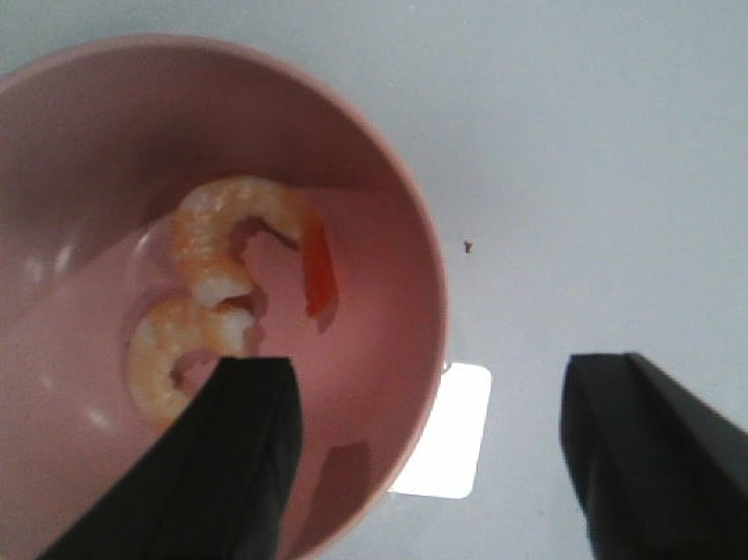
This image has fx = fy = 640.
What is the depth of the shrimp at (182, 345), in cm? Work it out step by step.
Actual size: about 4.0 cm
Edge pixels: (131, 393), (228, 304)
Size in pixels = sqrt((228 - 131)^2 + (393 - 304)^2) = 132 px
Depth = focal length * actual size / size in pixels = 640 * 4.0 / 132 = 19.4 cm
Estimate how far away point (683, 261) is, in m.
0.235
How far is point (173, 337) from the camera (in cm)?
19.7
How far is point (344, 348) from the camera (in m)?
0.198
